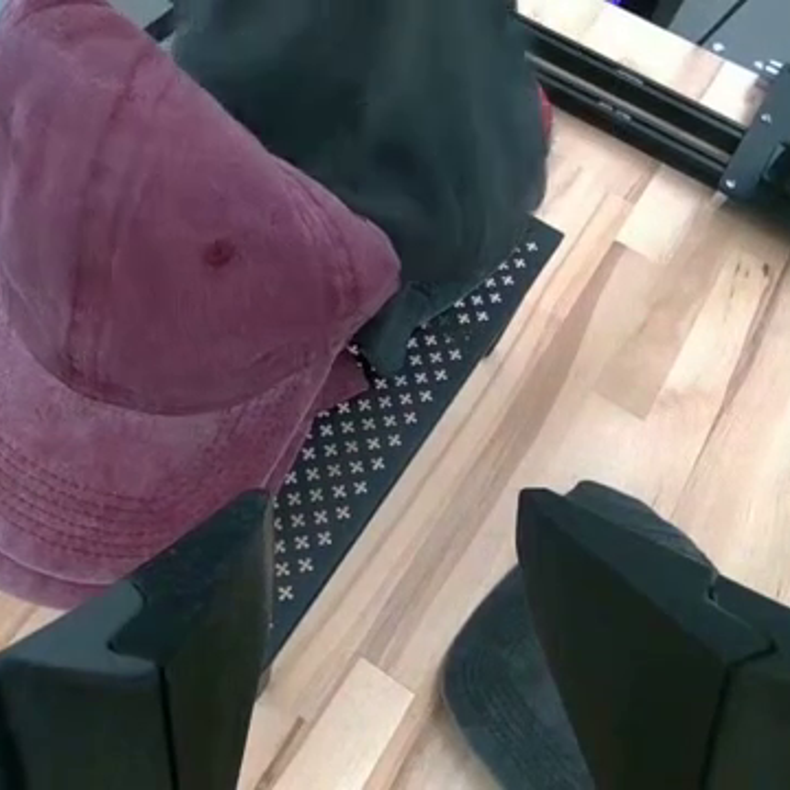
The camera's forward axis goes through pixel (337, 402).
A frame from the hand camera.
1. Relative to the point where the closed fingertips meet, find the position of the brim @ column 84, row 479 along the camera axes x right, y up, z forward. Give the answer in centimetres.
(-10.3, -1.0, 15.1)
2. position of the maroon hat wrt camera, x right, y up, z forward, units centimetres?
(-4.3, 3.5, 20.6)
